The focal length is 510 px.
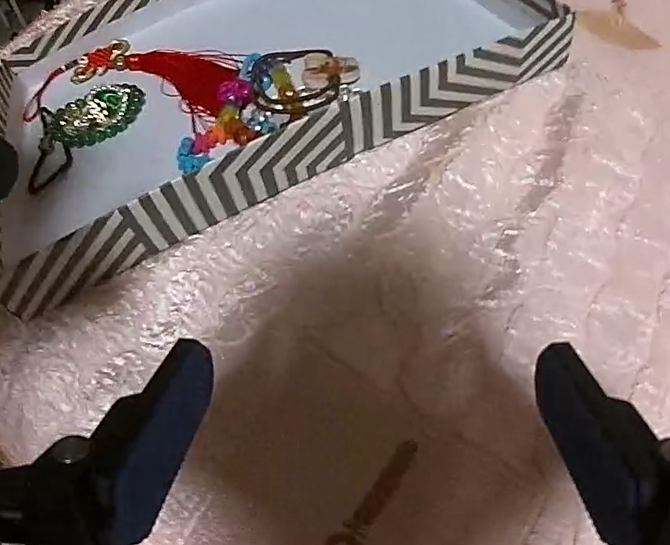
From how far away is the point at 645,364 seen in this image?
165 millimetres

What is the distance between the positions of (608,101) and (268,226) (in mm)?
195

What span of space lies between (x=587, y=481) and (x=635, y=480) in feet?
0.05

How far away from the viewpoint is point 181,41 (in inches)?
12.61

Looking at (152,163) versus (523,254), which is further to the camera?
(152,163)

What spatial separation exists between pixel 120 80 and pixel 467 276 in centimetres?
26.5

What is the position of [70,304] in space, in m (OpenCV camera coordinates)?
(-0.126, 0.018, 0.217)

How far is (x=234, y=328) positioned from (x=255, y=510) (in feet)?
0.24

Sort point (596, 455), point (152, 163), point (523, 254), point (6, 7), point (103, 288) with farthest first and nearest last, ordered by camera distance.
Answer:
point (6, 7)
point (152, 163)
point (103, 288)
point (523, 254)
point (596, 455)

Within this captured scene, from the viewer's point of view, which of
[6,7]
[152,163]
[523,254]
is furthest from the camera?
[6,7]

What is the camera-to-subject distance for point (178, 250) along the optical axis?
225 millimetres

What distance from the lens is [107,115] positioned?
28.6 cm

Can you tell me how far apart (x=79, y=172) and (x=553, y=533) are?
29.1cm

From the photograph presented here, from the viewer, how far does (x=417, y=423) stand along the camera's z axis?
17.0 centimetres

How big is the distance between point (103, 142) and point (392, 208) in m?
0.18

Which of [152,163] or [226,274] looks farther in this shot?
[152,163]

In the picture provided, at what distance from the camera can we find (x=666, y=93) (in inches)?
9.29

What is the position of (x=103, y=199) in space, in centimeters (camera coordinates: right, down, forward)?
(-12.5, -3.6, 24.9)

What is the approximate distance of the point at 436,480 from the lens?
6.24 inches

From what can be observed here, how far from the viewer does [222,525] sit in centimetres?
16.0

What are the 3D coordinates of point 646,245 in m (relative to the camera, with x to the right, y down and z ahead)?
(0.136, -0.009, 0.190)

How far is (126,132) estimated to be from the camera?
276 millimetres

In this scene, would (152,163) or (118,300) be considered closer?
(118,300)
